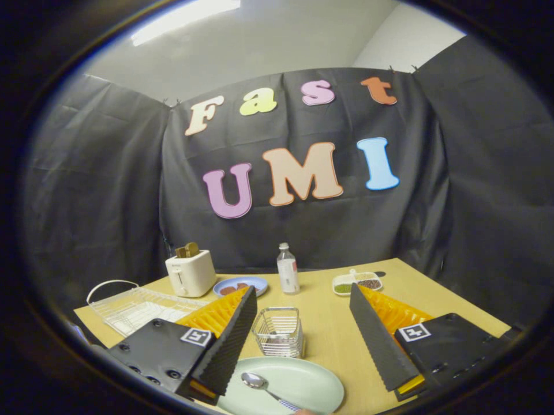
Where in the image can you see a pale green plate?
(300, 383)

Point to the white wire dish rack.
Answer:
(133, 305)

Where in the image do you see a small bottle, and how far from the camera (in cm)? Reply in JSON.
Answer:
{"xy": [287, 269], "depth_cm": 55.1}

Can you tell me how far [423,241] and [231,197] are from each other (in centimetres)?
100.9

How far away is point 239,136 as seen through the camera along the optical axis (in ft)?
3.23

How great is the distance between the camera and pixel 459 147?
0.57 meters

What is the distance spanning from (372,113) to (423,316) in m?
1.10

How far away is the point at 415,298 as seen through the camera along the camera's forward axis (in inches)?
13.56

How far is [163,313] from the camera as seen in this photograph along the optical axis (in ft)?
1.38

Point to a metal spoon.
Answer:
[257,382]

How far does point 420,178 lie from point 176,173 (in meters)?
1.38

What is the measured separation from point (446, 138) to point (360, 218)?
0.74 m

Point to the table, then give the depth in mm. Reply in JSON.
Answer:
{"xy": [329, 323], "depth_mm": 353}

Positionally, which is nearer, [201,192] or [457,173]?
[457,173]

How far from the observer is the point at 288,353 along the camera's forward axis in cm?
23.5

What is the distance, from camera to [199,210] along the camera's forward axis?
101.1 cm

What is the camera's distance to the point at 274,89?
95.2 centimetres

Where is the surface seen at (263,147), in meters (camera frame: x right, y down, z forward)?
(-0.079, -0.358, 0.948)

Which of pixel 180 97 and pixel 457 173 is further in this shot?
pixel 180 97

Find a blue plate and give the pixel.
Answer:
(241, 285)

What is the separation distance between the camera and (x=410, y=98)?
73.5 cm

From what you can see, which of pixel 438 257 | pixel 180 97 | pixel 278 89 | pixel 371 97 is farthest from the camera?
pixel 180 97

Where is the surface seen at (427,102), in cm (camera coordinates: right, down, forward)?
(86.7, -77.0, 68.5)
